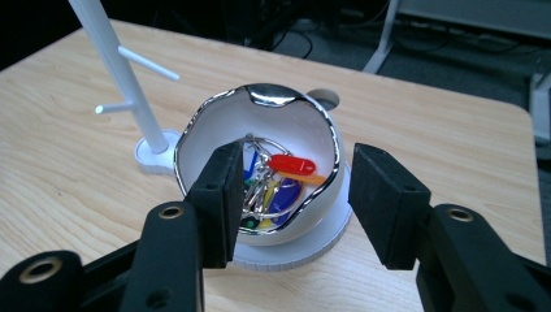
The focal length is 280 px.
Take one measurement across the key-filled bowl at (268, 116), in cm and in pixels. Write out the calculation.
True span: about 13.3 cm
Opposite edges: (202, 106), (325, 211)
Apparent span = sqrt((325 - 202)^2 + (211 - 106)^2) = 162 px
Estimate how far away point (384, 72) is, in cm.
148.1
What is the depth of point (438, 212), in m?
0.067
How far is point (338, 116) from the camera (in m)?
0.368
